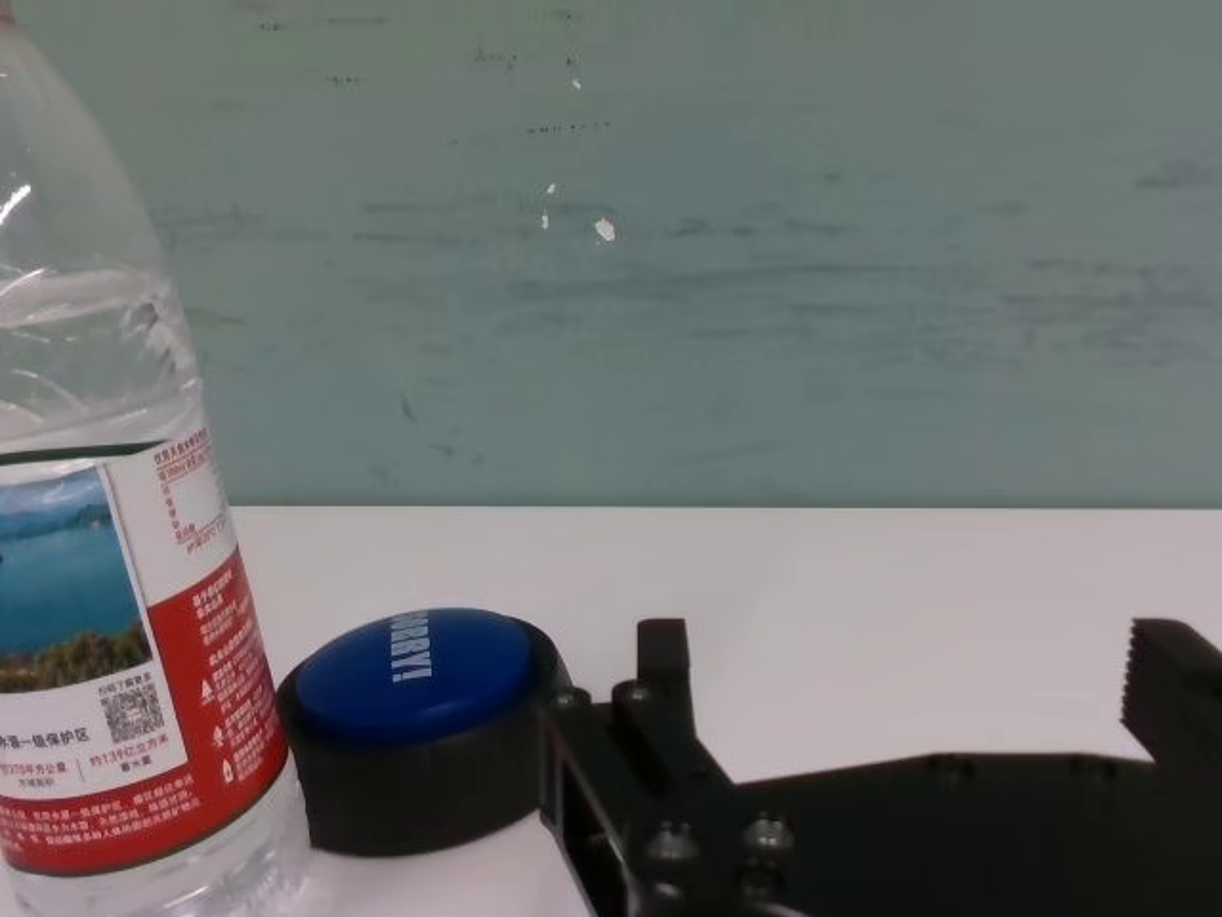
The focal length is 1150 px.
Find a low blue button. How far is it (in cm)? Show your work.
Pixel: (417, 677)
Endpoints: (298, 700), (530, 654)
Size in pixels = sqrt((530 - 298)^2 + (700 - 654)^2) = 237 px
Physical size ≈ 6.2 cm
Depth = focal length * physical size / size in pixels = 1150 * 6.2 / 237 = 30.1 cm
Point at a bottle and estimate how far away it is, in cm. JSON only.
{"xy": [149, 797], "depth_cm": 23.6}
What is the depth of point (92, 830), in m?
0.233
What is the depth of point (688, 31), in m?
0.446
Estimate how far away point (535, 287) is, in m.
0.499
